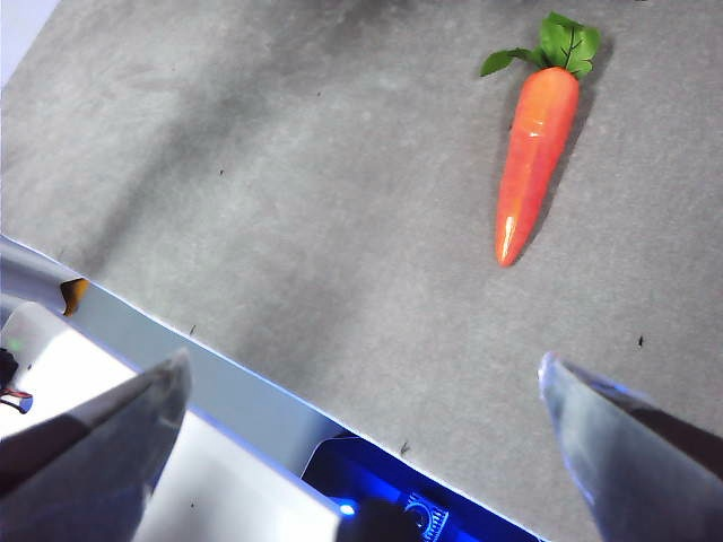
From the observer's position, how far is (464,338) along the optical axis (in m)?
0.349

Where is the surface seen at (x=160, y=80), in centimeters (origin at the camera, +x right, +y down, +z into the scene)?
(-23.9, -21.6, 58.5)

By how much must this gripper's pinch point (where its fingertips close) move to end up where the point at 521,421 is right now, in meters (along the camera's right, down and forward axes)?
(0.094, 0.069, 0.184)

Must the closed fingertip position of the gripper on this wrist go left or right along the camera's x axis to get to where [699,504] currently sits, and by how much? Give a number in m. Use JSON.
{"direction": "right", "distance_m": 0.053}

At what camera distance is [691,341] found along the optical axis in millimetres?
295

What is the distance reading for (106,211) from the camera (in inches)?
21.44

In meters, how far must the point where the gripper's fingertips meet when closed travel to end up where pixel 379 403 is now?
0.234

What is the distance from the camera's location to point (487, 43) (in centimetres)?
42.2

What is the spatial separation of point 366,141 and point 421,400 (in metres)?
0.223

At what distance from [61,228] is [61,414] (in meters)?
0.553

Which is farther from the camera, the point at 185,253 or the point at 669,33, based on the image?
the point at 185,253

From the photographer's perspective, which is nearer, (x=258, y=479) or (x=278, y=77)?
(x=258, y=479)

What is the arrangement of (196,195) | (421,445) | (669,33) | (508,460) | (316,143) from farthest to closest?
(196,195), (316,143), (669,33), (421,445), (508,460)

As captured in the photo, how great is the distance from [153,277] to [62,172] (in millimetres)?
228

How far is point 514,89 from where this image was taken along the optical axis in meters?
0.398

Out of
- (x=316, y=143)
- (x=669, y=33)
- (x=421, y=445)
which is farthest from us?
(x=316, y=143)

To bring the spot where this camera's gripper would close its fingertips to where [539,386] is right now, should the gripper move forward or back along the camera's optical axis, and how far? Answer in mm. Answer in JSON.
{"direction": "forward", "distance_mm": 186}

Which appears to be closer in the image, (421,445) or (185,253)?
(421,445)

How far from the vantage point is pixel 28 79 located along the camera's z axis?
0.710 m

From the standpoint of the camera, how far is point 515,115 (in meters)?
0.362

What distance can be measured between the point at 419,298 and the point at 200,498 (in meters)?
0.225

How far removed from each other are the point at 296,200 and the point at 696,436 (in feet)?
1.272

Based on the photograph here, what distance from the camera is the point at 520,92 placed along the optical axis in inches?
15.57

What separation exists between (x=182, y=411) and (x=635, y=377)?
0.269 meters

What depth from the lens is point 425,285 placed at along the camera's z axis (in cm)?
37.3

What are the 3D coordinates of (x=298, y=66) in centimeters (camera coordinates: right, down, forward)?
(-7.1, -20.1, 50.3)

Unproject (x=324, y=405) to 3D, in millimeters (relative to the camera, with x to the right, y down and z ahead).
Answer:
(-34, 100, 374)
